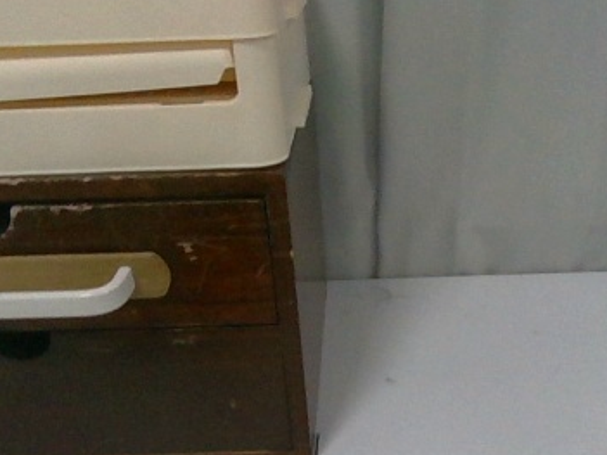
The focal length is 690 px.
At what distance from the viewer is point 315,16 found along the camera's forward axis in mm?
594

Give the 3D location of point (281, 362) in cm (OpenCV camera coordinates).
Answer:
(-1.4, 8.5, 43.1)

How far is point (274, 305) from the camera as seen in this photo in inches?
16.27

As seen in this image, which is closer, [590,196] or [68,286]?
[68,286]

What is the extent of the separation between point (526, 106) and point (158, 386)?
396 mm

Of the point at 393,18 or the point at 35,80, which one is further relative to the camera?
the point at 393,18

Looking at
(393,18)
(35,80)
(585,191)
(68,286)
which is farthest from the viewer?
(585,191)

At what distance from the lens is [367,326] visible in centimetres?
64.1

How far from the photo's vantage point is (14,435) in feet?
1.540

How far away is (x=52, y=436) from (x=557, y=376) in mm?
391

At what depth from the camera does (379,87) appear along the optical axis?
0.619 meters

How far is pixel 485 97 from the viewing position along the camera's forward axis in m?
0.609

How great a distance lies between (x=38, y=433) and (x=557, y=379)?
0.396 m

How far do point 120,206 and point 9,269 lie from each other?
7.8 cm

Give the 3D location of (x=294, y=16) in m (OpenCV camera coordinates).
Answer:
(-0.004, -0.132, 0.455)

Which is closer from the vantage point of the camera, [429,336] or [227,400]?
[227,400]

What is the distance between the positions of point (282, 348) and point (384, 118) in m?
0.278

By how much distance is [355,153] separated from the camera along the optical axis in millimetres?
650

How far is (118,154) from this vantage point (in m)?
0.382

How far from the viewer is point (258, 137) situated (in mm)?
375

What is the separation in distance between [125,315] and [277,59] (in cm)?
17.5

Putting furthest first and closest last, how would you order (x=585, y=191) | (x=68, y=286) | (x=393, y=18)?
(x=585, y=191) > (x=393, y=18) > (x=68, y=286)

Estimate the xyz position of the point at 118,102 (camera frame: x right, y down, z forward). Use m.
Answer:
(-0.094, -0.063, 0.374)
